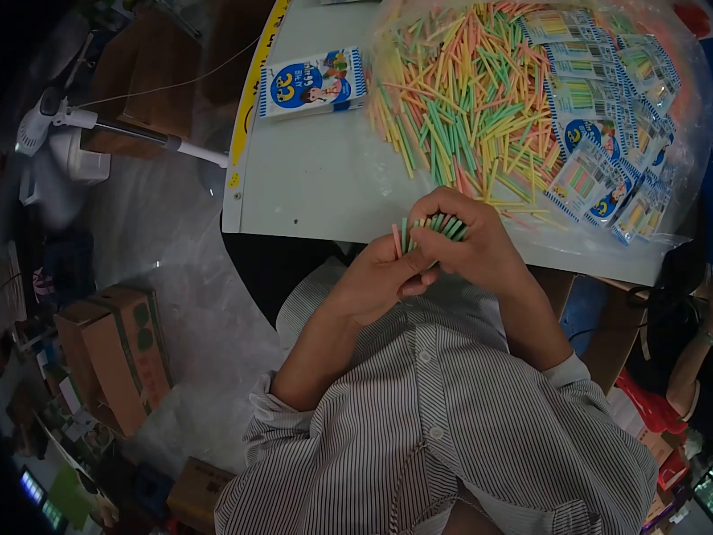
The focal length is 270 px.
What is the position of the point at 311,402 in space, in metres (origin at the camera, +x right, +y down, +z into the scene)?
(-0.051, 0.140, 0.260)

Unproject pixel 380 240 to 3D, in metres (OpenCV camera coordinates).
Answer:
(0.020, -0.023, 0.231)

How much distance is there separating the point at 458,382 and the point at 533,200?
214mm

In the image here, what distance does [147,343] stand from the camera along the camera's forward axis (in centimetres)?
90.8

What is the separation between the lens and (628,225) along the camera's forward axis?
0.789 feet

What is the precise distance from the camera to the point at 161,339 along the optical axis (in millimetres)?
1076

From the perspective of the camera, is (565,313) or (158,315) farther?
(158,315)

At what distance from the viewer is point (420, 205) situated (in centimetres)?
20.7

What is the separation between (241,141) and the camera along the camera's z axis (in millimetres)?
263

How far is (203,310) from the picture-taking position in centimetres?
104.7

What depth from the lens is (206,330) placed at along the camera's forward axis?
1062mm

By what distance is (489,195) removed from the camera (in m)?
0.26

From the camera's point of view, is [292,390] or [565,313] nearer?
[292,390]

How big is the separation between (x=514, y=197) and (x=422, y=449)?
0.27 metres

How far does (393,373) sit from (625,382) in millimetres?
1100

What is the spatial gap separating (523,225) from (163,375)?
148.7 cm

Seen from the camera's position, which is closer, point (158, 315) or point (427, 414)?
point (427, 414)

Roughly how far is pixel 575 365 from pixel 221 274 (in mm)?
1137

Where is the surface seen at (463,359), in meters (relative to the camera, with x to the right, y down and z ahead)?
(0.105, 0.092, 0.247)

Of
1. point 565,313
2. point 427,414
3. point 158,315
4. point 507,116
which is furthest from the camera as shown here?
point 158,315

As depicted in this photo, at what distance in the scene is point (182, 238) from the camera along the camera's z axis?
972 mm

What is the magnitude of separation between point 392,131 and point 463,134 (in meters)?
0.07

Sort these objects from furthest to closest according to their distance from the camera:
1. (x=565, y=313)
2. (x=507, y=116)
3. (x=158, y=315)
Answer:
1. (x=158, y=315)
2. (x=565, y=313)
3. (x=507, y=116)
